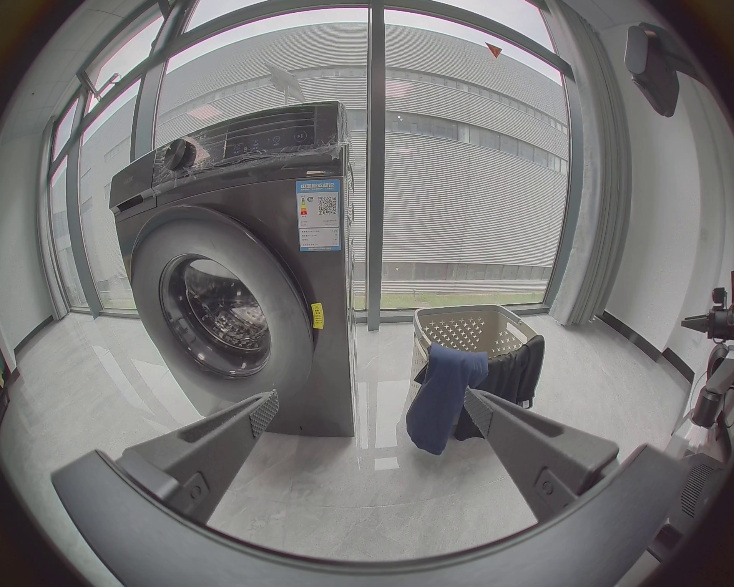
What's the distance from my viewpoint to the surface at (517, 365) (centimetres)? 44.7 centimetres.
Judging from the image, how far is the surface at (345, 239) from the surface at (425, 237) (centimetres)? 90.7 centimetres.
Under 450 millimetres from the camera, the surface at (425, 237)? No.
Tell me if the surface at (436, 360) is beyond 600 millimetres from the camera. No.
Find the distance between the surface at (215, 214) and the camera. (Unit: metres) 0.244 metres.
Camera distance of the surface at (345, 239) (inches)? 12.3 inches.
